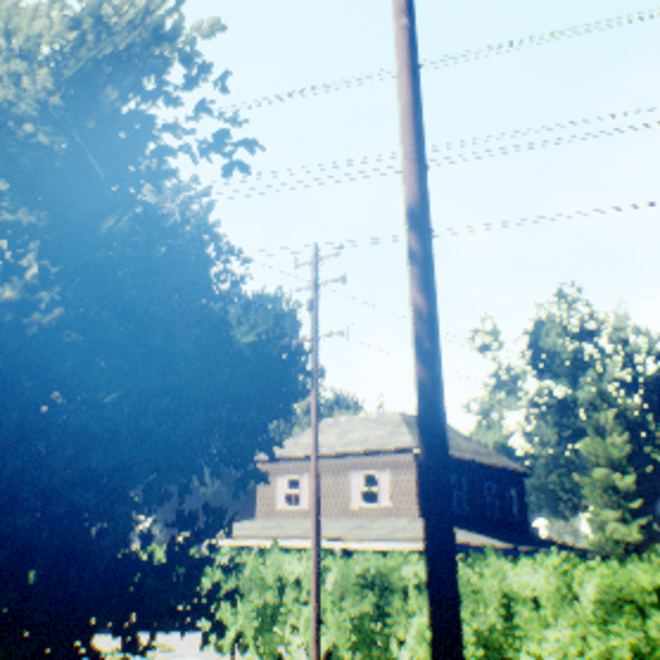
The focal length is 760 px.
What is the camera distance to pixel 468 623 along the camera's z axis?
22.7 metres

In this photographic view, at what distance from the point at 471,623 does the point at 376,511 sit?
701 inches

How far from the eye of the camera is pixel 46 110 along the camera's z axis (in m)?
5.17

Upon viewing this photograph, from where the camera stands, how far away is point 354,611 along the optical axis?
23.2 meters

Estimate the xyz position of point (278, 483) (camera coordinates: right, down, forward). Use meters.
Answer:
(-3.02, 7.70, 42.87)

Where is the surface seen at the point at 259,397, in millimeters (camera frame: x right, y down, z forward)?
(-6004, 4967, 63414)

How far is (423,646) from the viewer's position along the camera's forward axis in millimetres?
21524

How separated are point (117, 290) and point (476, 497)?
3894 cm

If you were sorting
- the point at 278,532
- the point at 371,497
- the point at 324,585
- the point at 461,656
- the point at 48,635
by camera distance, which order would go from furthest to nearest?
the point at 371,497 > the point at 278,532 > the point at 324,585 > the point at 461,656 > the point at 48,635

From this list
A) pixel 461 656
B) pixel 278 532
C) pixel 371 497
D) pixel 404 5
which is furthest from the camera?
pixel 371 497

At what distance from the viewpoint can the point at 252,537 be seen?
39009mm

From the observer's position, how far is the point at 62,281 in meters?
4.24

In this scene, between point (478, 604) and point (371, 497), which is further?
point (371, 497)

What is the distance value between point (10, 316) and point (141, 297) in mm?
998

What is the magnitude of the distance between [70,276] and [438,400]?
2.89m

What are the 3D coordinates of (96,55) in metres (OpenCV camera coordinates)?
(-1.64, -1.91, 4.90)

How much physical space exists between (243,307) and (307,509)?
990 inches

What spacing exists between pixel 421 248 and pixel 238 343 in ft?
178

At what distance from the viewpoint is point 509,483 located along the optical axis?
145 ft

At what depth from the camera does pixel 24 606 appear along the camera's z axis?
4.26 m

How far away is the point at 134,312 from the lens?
4.37m

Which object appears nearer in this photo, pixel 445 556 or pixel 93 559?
pixel 93 559

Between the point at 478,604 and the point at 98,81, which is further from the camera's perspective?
the point at 478,604
